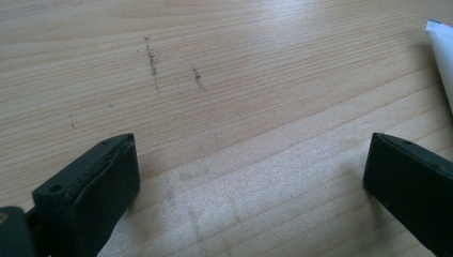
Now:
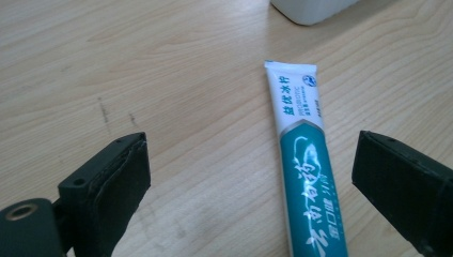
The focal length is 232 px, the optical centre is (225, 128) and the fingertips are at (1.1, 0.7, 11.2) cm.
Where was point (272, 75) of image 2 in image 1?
[443, 41]
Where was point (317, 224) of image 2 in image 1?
out of view
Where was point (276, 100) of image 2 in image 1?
out of view
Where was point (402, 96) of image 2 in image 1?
out of view
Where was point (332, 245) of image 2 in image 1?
out of view
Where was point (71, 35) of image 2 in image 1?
out of view
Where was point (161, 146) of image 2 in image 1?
[244, 127]
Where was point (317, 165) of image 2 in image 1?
out of view
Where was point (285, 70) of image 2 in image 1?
out of view
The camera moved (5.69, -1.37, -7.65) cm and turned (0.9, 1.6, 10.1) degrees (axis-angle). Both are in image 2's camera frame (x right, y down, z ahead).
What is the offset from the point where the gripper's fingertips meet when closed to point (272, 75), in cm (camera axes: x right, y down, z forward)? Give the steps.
Match in image 1: (443, 41)
Lens distortion: small
With the camera's turn undone = (443, 41) rotated by (-0.9, -1.6, -10.1) degrees = (412, 12)
Disparity in x = 412 − 272 = 140 px
Pixels from centre = 412 − 225 = 187 px
Depth = (focal length × move right − pixels from centre × move ahead) / disparity = (232 × 5.69 − 187 × (-7.65)) / 140 = (1320.08 − (-1430.55)) / 140 = 2750.63 / 140 = 19.6 cm
Right of the camera = (x − centre x) × depth / focal length = (272 − 225) × 19.6 / 232 = 4.0 cm
Down from the camera = (y − centre y) × depth / focal length = (75 − 128) × 19.6 / 232 = -4.5 cm
Offset = (right, down, depth) − fingertips = (4.0, -4.5, 19.6) − (1.1, 0.7, 11.2) = (2.9, -5.2, 8.4) cm
Between the fingers? no
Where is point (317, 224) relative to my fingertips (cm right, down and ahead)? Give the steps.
Match in image 1: out of view, so can't triangulate
Depth ≈ 12.9 cm
Right of the camera = (x − centre x) × depth / focal length = (317 − 225) × 12.9 / 232 = 5.1 cm
Down from the camera = (y − centre y) × depth / focal length = (224 − 128) × 12.9 / 232 = 5.3 cm
Offset = (right, down, depth) − fingertips = (5.1, 5.3, 12.9) − (1.1, 0.7, 11.2) = (4.0, 4.6, 1.7) cm
Between the fingers? no
